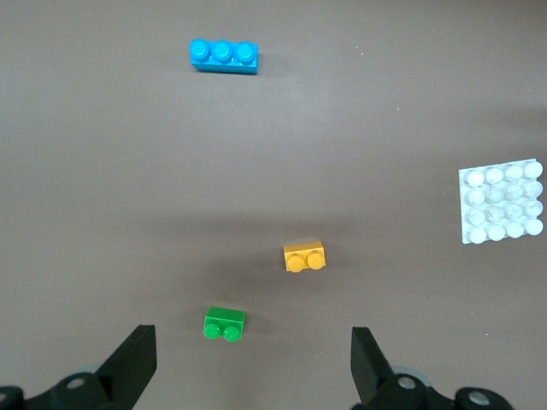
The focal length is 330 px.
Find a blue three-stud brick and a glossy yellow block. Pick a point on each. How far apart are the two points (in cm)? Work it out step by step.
Blue three-stud brick: pixel (220, 55), depth ≈ 45.6 cm
Glossy yellow block: pixel (302, 255), depth ≈ 51.2 cm
Difference in the image plane ≈ 30.7 cm
Depth difference = 51.2 - 45.6 = 5.6 cm
Distance = sqrt(difference in the image plane^2 + depth difference^2) = sqrt(30.7^2 + 5.6^2) = 31.2 cm
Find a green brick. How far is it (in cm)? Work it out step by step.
Location: (225, 322)
Opposite edges: (204, 321), (243, 327)
Size in pixels = sqrt((243 - 204)^2 + (327 - 321)^2) = 39 px
Physical size ≈ 6.3 cm
Depth = focal length * physical size / size in pixels = 330 * 6.3 / 39 = 53.3 cm
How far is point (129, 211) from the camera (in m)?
0.54
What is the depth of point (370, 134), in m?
0.53
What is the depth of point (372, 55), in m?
0.51
